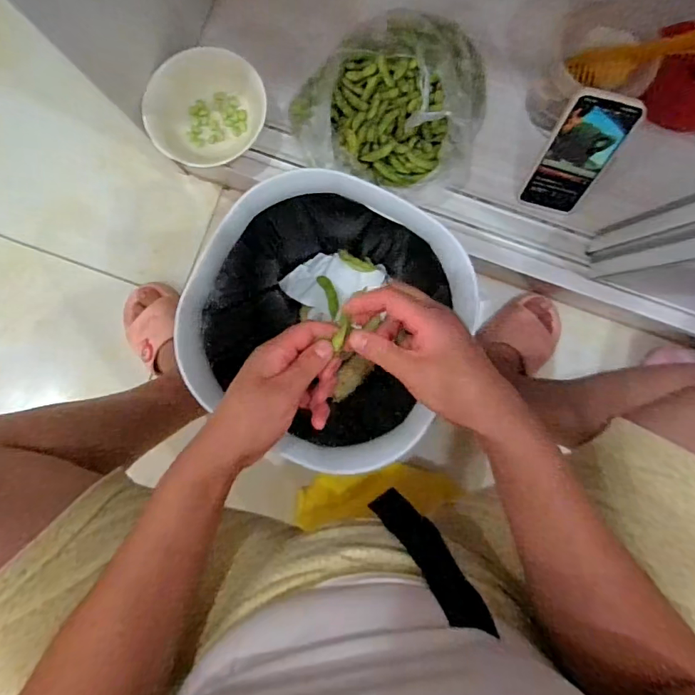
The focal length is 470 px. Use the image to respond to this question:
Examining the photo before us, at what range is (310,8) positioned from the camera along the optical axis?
612mm

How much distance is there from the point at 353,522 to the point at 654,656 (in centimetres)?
22.1

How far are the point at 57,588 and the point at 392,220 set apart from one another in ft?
1.322

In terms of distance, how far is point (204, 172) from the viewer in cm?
72.1

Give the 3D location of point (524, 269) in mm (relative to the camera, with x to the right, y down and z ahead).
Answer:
(241, -112, 635)

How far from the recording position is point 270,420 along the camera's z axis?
34.8cm

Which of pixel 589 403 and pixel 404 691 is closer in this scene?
pixel 404 691

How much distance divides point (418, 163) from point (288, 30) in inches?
11.03

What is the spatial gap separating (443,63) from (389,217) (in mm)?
245

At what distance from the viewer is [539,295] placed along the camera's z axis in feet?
2.390

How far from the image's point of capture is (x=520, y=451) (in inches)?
12.97

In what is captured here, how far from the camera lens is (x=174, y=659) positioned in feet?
1.179

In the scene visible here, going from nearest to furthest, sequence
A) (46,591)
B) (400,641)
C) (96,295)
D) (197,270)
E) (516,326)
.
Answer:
(400,641) < (46,591) < (197,270) < (516,326) < (96,295)

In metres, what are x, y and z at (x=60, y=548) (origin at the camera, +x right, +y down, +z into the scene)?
(-0.208, 0.141, 0.361)

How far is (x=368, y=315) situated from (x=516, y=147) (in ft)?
1.345

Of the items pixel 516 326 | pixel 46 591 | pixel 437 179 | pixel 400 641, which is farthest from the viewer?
pixel 516 326

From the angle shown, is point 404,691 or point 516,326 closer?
point 404,691

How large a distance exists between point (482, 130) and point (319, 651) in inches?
24.50

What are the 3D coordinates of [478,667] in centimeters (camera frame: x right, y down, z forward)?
(7.3, 17.3, 29.0)

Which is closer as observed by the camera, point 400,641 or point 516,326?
point 400,641

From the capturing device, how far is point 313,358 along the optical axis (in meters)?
0.357

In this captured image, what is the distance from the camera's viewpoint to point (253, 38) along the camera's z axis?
1.989ft

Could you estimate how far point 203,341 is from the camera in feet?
1.565
